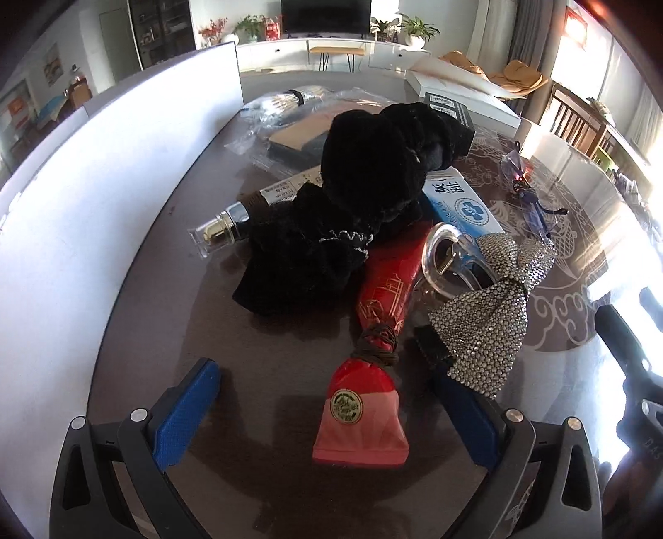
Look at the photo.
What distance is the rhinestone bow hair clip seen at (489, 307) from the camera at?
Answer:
about 9cm
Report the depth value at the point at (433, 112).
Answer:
about 12cm
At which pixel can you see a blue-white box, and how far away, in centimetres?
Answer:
(464, 203), 13cm
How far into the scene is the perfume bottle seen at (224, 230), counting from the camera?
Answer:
about 13cm
